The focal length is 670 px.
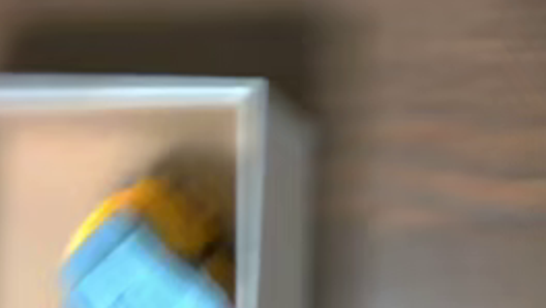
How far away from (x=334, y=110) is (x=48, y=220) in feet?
0.526

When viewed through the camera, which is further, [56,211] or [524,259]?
[56,211]

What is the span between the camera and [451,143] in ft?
1.039

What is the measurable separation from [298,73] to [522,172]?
0.120 meters

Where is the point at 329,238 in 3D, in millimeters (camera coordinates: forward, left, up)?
(327, -29, -42)

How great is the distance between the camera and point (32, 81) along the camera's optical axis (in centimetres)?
37.9

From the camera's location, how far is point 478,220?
0.309m

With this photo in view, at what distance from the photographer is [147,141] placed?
35.7 cm

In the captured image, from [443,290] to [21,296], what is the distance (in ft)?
0.720

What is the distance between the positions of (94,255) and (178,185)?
7.9 centimetres

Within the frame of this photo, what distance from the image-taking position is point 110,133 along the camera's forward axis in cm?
36.2

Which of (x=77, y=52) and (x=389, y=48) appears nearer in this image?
(x=389, y=48)

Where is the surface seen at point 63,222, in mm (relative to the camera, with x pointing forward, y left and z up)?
(364, 108, -36)

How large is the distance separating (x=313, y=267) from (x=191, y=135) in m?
0.092

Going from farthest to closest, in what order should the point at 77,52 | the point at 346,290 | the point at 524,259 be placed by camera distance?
the point at 77,52, the point at 346,290, the point at 524,259

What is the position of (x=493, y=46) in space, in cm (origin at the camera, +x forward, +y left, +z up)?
(31.7, -10.6, 5.2)

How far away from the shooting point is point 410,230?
1.039ft

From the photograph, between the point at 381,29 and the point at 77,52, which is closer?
the point at 381,29

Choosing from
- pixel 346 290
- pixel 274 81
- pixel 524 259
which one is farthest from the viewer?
pixel 274 81

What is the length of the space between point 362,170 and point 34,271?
7.12 inches

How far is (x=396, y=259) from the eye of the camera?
1.040ft

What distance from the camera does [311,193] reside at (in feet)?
1.083

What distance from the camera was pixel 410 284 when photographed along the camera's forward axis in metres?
0.314
